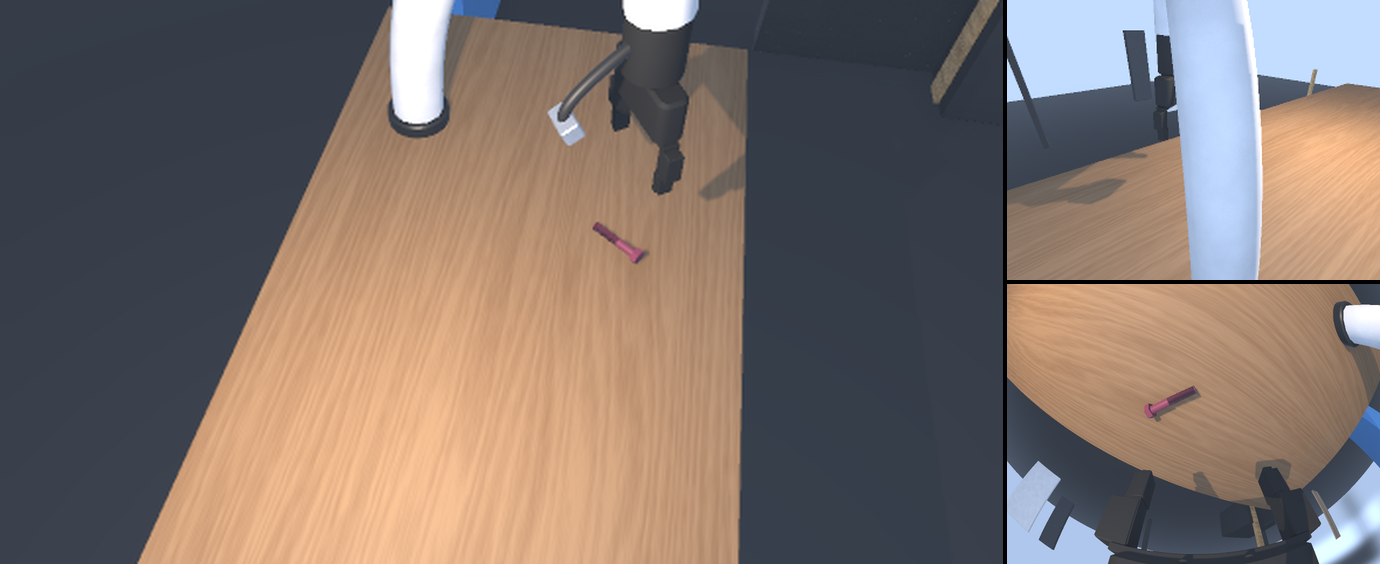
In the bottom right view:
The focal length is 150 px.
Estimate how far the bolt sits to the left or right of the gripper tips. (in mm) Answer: 48 millimetres left
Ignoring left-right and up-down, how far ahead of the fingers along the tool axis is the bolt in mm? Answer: 89 millimetres
